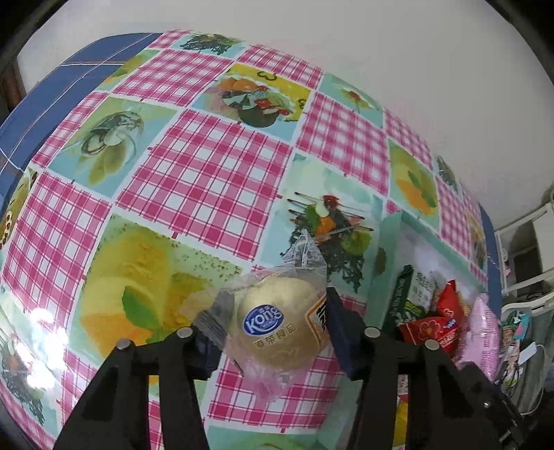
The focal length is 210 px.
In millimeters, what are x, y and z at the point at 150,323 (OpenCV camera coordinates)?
(-85, 58, 118)

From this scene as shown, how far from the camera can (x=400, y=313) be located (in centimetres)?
15.5

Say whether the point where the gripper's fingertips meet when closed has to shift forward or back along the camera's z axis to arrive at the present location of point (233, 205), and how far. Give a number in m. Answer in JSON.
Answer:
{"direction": "forward", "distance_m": 0.034}

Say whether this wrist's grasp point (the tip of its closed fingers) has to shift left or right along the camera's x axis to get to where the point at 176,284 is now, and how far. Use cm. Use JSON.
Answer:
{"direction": "left", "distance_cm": 6.9}

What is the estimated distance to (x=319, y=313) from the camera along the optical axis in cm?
9.6

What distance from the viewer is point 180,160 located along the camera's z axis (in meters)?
0.161

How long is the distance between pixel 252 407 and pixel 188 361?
0.305 ft

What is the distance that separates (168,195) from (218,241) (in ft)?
0.182

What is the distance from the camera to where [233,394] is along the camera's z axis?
118mm

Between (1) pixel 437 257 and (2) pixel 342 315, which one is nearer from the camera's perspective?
(2) pixel 342 315

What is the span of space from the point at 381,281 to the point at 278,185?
12.3 centimetres

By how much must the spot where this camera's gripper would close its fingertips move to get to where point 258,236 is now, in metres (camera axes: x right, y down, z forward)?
(-0.013, -0.036, 0.032)

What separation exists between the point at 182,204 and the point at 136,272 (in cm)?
6.2

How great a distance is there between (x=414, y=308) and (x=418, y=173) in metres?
0.216

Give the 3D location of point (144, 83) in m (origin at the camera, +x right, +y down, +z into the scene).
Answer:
(-0.162, -0.191, 0.172)

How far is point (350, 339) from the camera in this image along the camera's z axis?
0.244 feet

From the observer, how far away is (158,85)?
176mm

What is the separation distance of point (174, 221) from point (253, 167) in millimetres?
82

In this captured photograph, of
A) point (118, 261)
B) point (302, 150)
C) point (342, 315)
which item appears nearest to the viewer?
point (342, 315)

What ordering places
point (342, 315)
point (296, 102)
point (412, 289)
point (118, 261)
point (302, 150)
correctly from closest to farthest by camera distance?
1. point (342, 315)
2. point (118, 261)
3. point (412, 289)
4. point (302, 150)
5. point (296, 102)

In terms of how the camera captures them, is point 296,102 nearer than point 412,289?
No

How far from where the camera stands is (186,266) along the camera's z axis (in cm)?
13.9

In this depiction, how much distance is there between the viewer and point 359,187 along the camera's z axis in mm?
213

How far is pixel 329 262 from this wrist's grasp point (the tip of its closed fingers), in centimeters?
6.4

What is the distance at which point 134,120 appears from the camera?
0.516 ft

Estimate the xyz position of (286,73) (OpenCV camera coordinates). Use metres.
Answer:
(0.014, -0.233, 0.235)

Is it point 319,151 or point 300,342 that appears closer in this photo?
point 300,342
